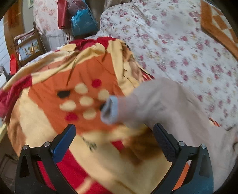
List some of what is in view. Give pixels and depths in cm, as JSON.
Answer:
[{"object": "blanket", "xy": [89, 145], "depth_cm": 15.9}]

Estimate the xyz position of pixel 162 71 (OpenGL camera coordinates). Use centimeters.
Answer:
(17.6, 9.8, -29.6)

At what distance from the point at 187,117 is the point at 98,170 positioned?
0.744ft

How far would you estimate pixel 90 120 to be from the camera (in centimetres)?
19.6

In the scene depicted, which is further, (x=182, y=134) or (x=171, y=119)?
(x=171, y=119)

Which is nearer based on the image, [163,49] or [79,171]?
[79,171]

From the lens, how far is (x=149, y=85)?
0.538ft

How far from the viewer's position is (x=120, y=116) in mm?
142

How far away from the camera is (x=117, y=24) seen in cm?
37.5

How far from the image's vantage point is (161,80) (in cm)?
18.5

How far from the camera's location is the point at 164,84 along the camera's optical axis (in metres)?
0.191

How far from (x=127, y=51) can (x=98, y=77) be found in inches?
6.48

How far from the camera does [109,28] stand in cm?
41.5

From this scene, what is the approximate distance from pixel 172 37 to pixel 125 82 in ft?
0.921

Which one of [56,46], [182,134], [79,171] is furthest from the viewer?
[56,46]

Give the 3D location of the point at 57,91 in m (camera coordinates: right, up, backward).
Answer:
(-0.131, 0.013, -0.180)

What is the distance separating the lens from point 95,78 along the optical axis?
0.236m

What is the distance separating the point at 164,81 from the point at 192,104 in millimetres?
94
